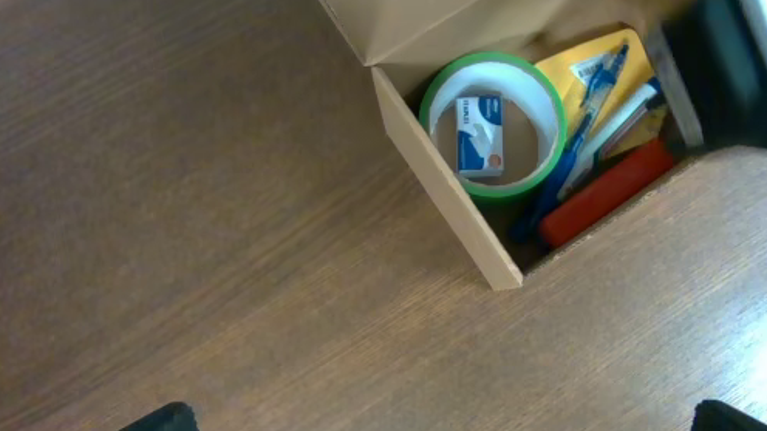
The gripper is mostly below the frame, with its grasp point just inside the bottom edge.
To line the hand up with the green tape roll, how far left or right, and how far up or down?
right by 2.4 centimetres, up by 3.4 centimetres

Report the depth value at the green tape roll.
31.4 centimetres

